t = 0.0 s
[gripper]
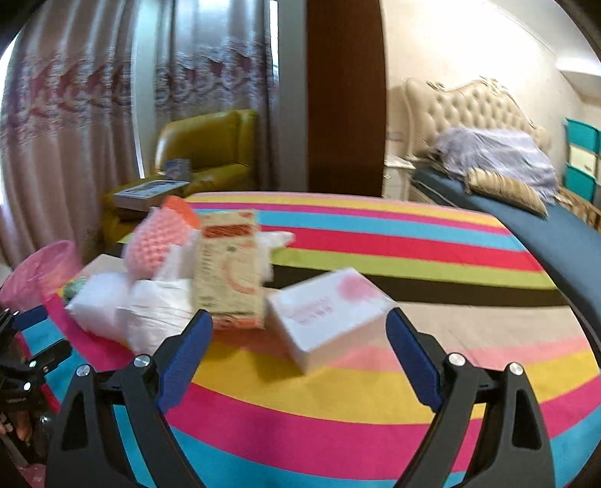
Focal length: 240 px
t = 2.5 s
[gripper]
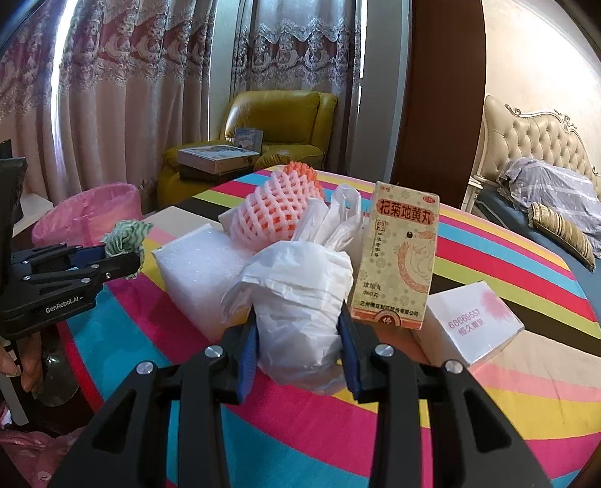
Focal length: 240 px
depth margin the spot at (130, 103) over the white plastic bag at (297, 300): 79.8 centimeters
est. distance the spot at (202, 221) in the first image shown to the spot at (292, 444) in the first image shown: 18.7 centimeters
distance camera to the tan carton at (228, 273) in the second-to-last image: 17.7 centimeters
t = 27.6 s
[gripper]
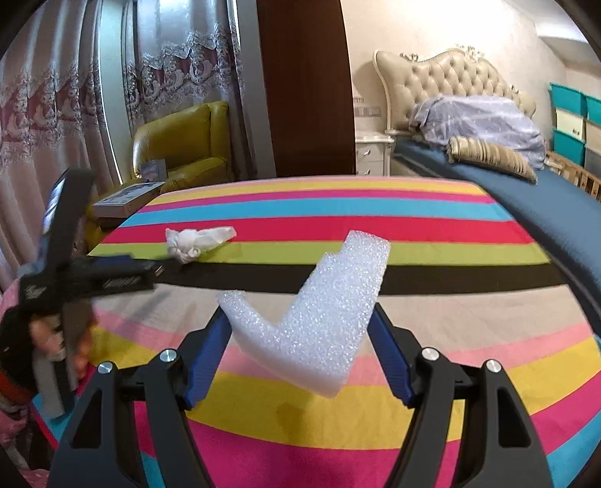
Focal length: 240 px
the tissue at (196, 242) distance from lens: 25.8 centimeters
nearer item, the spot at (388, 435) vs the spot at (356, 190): the spot at (388, 435)
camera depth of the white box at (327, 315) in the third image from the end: 17.5 centimeters
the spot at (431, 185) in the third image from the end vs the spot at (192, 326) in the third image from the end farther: the spot at (431, 185) in the third image from the end
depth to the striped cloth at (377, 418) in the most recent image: 11.1 centimeters
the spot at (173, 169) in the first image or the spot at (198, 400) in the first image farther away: the spot at (173, 169) in the first image
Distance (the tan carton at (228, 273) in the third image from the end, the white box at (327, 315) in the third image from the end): 8.4 centimeters
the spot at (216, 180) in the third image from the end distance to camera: 105.7 centimeters
